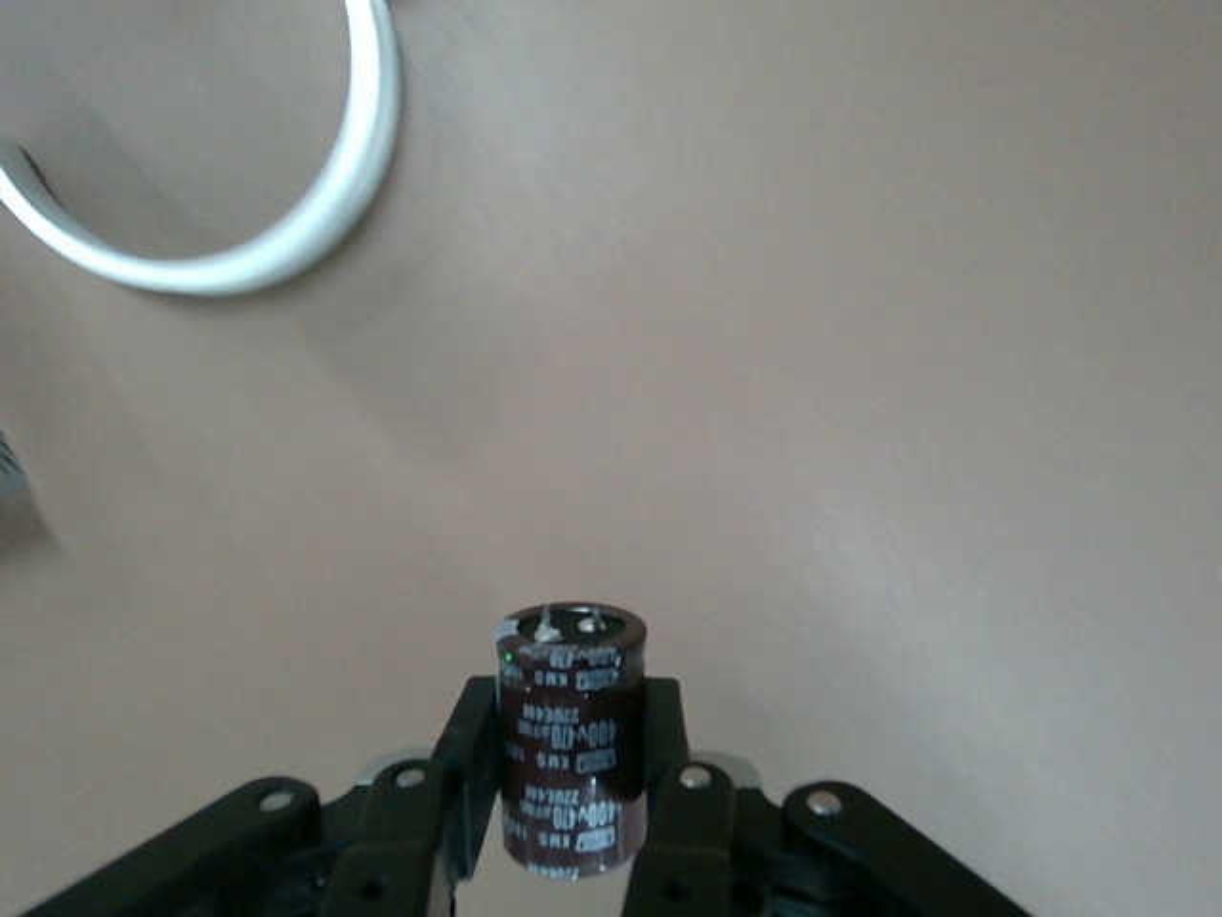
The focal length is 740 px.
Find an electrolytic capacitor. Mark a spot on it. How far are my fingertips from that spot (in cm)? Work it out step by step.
Where the fingertips would meet: pixel (570, 746), depth ~ 16.4 cm
Electrolytic capacitor: pixel (569, 736), depth ~ 13.7 cm
Forward = object depth - fingertip depth = 13.7 - 16.4 = -2.7 cm
Right of the fingertips ~ 0.2 cm
Down from the fingertips ~ -1.2 cm
Distance = sqrt(forward**2 + right**2 + down**2) = sqrt((-2.7)**2 + 0.2**2 + (-1.2)**2) = 3.0 cm
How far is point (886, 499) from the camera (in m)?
0.31
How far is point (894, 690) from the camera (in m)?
0.33
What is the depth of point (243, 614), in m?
0.32
